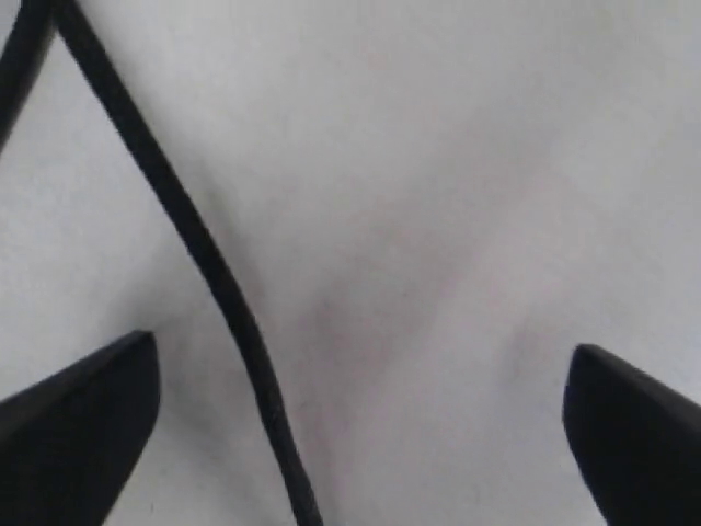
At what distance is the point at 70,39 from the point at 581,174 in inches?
5.35

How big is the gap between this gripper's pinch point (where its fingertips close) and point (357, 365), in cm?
3.0

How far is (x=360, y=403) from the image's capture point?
152mm

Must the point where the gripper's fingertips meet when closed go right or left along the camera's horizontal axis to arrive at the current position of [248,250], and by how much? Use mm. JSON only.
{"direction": "left", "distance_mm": 28}

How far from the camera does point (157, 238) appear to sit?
13.5 centimetres

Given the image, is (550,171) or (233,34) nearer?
(233,34)

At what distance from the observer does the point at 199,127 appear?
13.3 cm

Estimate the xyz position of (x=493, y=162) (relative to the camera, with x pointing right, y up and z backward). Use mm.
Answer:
(40, 22, -150)

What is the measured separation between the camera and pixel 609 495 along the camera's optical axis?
0.102 m

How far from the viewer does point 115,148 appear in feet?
0.428

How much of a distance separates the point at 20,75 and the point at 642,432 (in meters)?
0.145

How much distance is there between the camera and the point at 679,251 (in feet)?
0.543

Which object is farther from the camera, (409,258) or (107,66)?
(409,258)

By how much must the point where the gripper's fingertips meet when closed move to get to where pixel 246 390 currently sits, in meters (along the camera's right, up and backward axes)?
(-0.029, -0.006, -0.025)

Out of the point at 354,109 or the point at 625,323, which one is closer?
the point at 354,109

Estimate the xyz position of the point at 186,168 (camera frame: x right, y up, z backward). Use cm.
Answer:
(-4.0, 1.8, -13.4)

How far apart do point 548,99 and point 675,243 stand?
61 mm

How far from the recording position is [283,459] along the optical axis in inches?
5.77

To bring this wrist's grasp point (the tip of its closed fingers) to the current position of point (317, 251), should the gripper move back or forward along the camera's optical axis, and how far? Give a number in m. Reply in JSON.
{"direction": "forward", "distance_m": 0.024}

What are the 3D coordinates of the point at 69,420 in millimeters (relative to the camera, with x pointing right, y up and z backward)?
(-45, -28, -87)

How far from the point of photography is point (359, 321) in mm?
149

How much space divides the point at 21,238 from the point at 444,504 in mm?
136

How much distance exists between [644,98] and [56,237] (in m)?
0.162

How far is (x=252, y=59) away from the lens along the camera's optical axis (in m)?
0.133

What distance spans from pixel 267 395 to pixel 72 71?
92 mm
